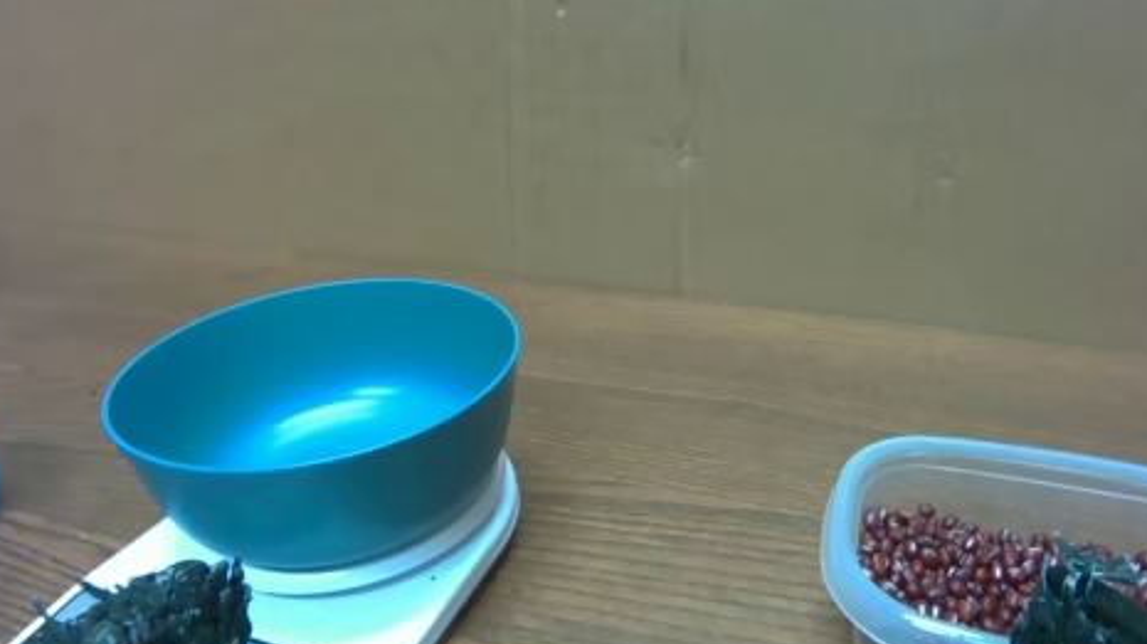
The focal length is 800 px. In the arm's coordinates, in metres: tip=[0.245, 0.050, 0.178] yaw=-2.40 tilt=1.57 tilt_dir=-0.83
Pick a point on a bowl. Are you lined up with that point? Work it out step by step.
Bowl: at (307, 415)
Where the gripper would land if lowered straight down: below the image
Error right in the image ≈ -0.172 m
Error up in the image ≈ 0.273 m
Image right, in the arm's axes = (cos(yaw), sin(yaw)) = (cos(-2.40), sin(-2.40)) = (-0.737, -0.675)
Image up, in the arm's axes = (-sin(yaw), cos(yaw)) = (0.675, -0.737)
Move = error right * image right + error up * image up = -0.172 * (-0.737, -0.675) + 0.273 * (0.675, -0.737) = (0.311, -0.085) m
Goal = tip + move = (0.245, 0.050) + (0.311, -0.085) = (0.556, -0.035) m
Distance to move = sqrt(0.311^2 + (-0.085)^2) = 0.322 m
Lined up (within 0.02 m)? 0.322 >= 0.02, so no
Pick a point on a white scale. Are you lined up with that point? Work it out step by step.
White scale: at (349, 623)
Where the gripper would land if lowered straight down: below the image
Error right in the image ≈ -0.115 m
Error up in the image ≈ 0.160 m
Image right, in the arm's axes = (cos(yaw), sin(yaw)) = (cos(-2.40), sin(-2.40)) = (-0.737, -0.675)
Image up, in the arm's axes = (-sin(yaw), cos(yaw)) = (0.675, -0.737)
Move = error right * image right + error up * image up = -0.115 * (-0.737, -0.675) + 0.160 * (0.675, -0.737) = (0.193, -0.040) m
Goal = tip + move = (0.245, 0.050) + (0.193, -0.040) = (0.438, 0.010) m
Distance to move = sqrt(0.193^2 + (-0.040)^2) = 0.197 m
Lined up (within 0.02 m)? 0.197 >= 0.02, so no
